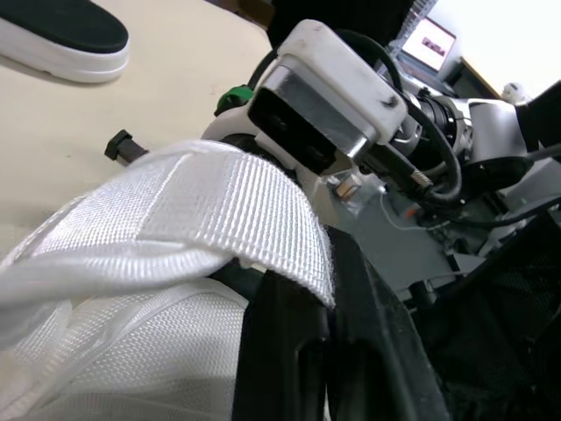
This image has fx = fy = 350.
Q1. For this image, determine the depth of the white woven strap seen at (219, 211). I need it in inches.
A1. 2.5

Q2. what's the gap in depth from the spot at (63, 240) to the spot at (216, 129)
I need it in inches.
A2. 3.6

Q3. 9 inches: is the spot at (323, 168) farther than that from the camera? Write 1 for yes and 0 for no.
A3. 0

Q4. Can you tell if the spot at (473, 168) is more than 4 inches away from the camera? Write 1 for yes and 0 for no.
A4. 1

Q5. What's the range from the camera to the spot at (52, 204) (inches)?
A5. 7.0

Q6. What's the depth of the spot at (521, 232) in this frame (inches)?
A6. 17.9

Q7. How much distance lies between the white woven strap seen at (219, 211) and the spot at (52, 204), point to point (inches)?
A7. 6.2

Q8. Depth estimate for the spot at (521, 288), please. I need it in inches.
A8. 17.8

